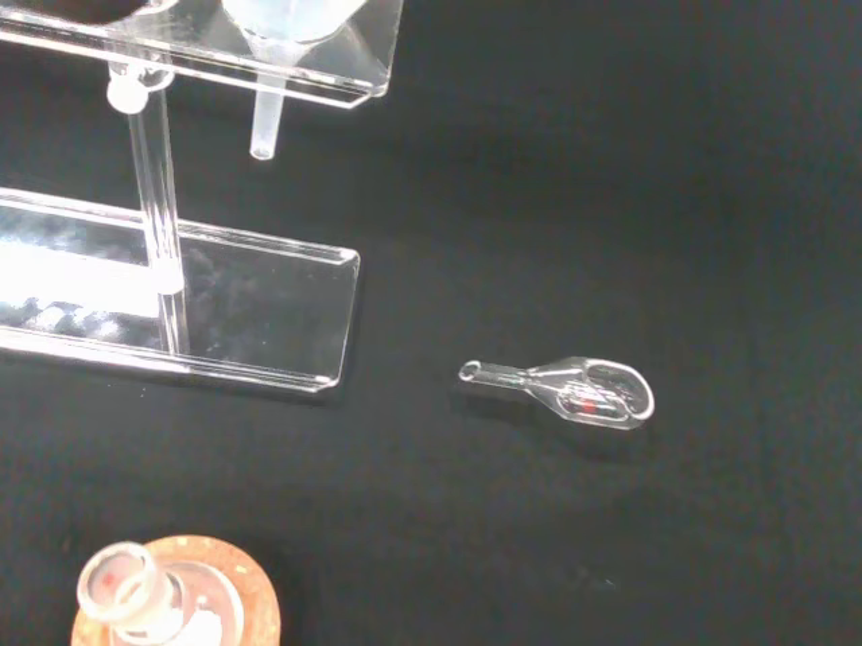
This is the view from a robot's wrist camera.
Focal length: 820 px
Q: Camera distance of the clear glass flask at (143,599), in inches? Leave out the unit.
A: 11.0
